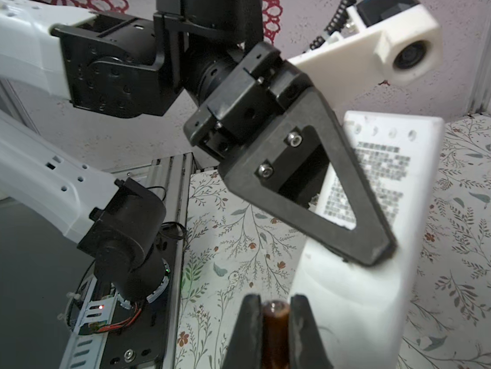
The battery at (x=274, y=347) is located 10 mm from the end effector's fingertips.
